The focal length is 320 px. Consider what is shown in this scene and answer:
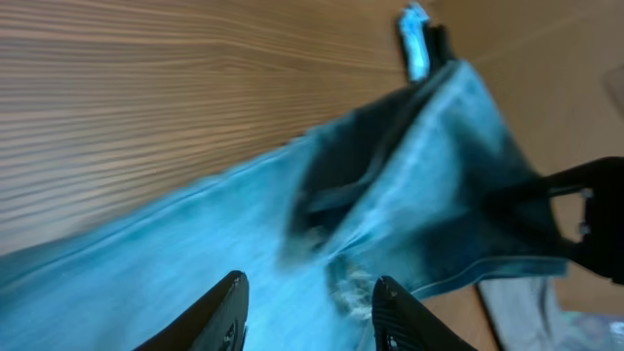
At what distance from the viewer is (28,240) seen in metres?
0.136

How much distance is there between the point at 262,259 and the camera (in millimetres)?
217

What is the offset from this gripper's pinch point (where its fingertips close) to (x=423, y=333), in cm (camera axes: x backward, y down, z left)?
(3.5, -0.4, -2.2)

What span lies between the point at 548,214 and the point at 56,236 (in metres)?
0.274

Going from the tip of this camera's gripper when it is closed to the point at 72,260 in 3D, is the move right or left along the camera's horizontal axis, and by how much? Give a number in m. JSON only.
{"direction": "left", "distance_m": 0.110}

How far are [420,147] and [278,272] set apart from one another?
0.128 metres

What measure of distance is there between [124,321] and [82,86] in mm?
124

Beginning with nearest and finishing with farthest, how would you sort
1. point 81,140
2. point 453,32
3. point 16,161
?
point 16,161 → point 81,140 → point 453,32

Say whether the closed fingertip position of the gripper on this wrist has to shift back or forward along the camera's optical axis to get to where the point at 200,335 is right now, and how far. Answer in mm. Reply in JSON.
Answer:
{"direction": "back", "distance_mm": 36}

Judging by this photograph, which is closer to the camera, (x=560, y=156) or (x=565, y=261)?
(x=565, y=261)

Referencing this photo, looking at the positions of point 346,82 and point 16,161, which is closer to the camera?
point 16,161

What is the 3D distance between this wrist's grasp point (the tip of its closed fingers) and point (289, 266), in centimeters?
14.1

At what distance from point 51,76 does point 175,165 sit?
74mm

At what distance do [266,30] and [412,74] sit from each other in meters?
0.296

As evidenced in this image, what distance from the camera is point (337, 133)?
1.025ft

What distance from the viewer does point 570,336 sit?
0.696 metres

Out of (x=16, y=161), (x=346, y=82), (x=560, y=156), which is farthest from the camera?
(x=560, y=156)

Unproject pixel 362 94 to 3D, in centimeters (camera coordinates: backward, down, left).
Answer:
(-38.8, -10.1, -6.0)

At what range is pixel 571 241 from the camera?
187 mm

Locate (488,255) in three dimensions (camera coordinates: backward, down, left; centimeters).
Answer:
(-21.5, 5.5, -12.0)

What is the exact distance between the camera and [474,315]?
1.433 ft

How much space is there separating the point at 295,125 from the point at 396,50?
31.5 cm

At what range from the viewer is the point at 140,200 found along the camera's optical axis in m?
0.173

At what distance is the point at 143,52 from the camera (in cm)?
19.9

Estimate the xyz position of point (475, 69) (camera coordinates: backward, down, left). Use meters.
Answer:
(-0.704, -0.238, -0.363)

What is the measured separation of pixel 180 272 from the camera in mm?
177

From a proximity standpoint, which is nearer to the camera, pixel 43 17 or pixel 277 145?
pixel 43 17
